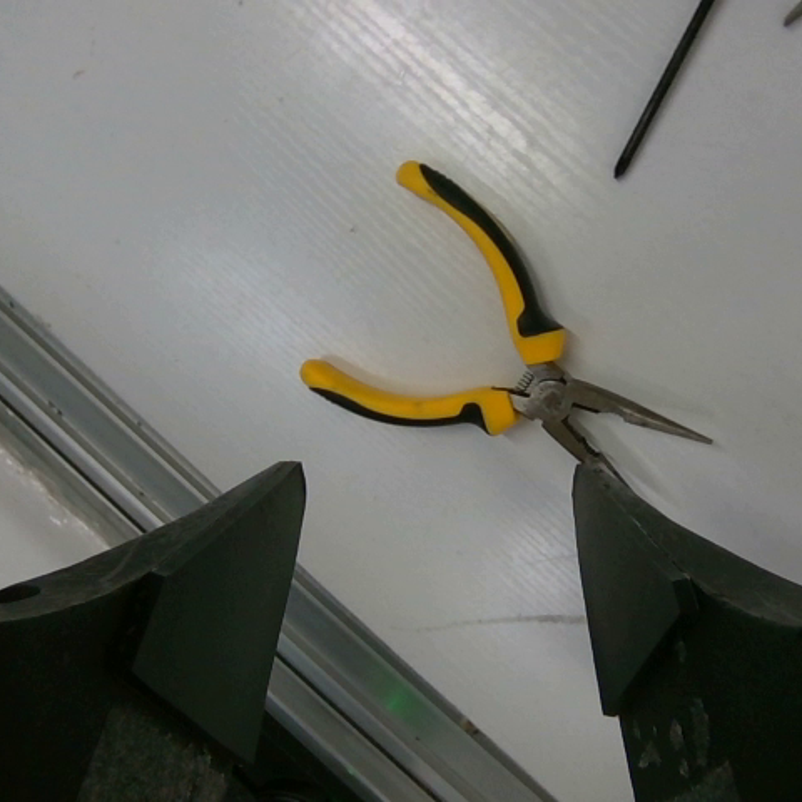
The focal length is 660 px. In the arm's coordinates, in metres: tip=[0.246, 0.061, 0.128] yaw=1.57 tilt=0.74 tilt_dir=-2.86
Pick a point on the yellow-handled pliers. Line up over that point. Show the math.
Yellow-handled pliers: at (520, 291)
Going straight down, the gripper lands at: (512, 404)
Offset right in the picture ≈ 0.003 m
Offset up in the picture ≈ 0.041 m
Picture right, in the arm's axes = (cos(yaw), sin(yaw)) = (cos(1.57), sin(1.57)) = (0.001, 1.000)
Picture up, in the arm's axes = (-sin(yaw), cos(yaw)) = (-1.000, 0.001)
Move = offset right × picture right + offset up × picture up = 0.003 × (0.001, 1.000) + 0.041 × (-1.000, 0.001) = (-0.041, 0.003) m
Goal = tip + move = (0.246, 0.061) + (-0.041, 0.003) = (0.205, 0.064) m
Length of the move = √((-0.041)² + 0.003²) = 0.041 m
Lined up before moving (within 0.02 m)? 0.041 ≥ 0.02, so no
